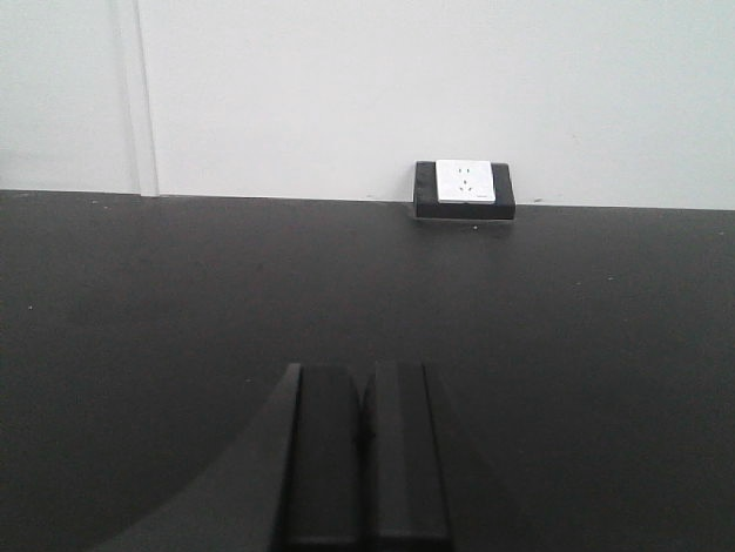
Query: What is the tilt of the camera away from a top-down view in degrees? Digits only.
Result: 66
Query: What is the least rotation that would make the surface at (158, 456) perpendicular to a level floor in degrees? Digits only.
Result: 90
